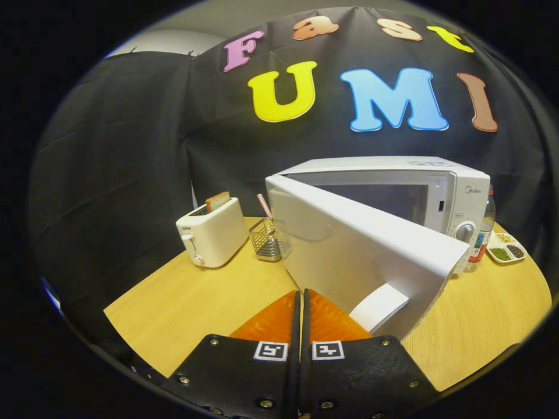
**Question:** Find the distance between the toaster located at (213, 233) and the camera. Give it in centimetres.
**Answer:** About 47.9 centimetres.

**Question:** At what distance from the camera does the microwave located at (452, 192) appear, in centimetres?
**Answer:** About 20.2 centimetres.

**Question:** I need to know which of the wooden table located at (201, 302) and point (301, 131) is farther from the camera.
**Answer:** Point (301, 131).

**Question:** How far from the camera would you say point (287, 308) is, in centimetres?
**Answer:** About 10.9 centimetres.

**Question:** Say how far the microwave located at (452, 192) is from the wooden table located at (201, 302). Give it in centimetres.
**Answer:** About 53.8 centimetres.

**Question:** Q: distance between the toaster located at (213, 233) and point (441, 128), in centimetres?
**Answer:** About 80.3 centimetres.

